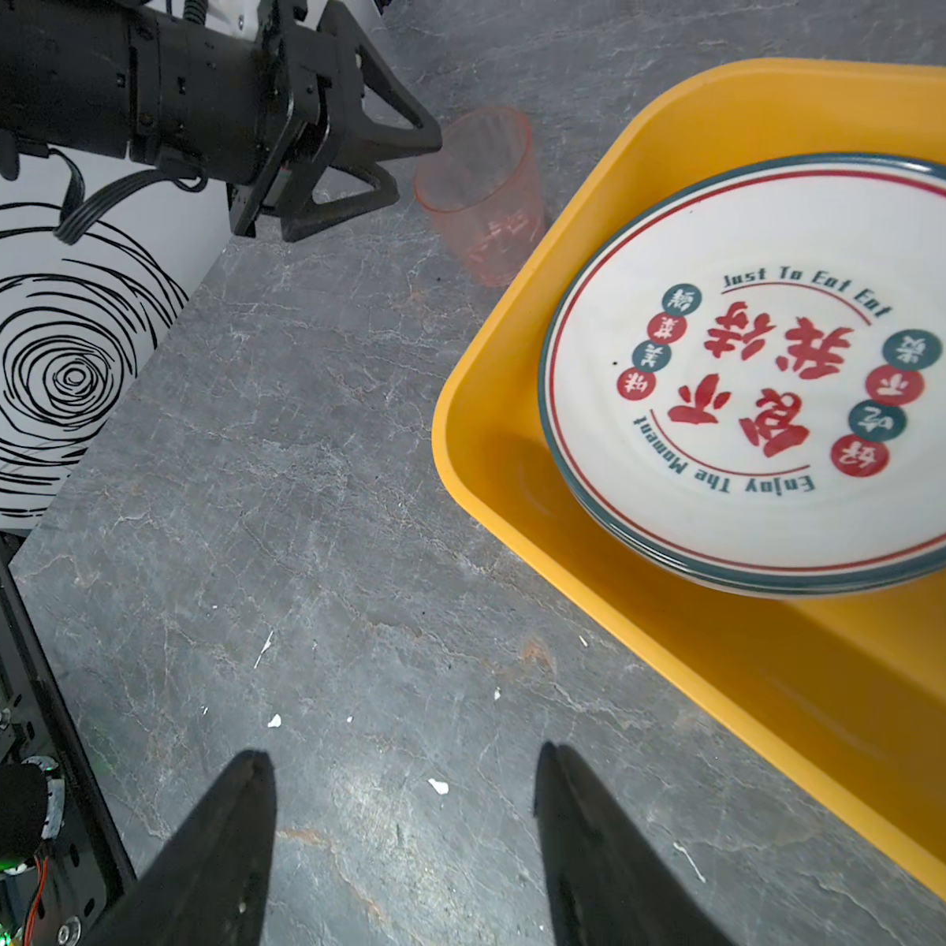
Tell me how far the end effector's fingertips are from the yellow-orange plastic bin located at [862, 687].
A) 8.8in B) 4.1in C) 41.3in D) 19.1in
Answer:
A
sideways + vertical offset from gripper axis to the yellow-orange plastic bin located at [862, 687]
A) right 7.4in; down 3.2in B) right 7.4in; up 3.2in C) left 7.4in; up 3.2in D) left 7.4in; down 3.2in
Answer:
A
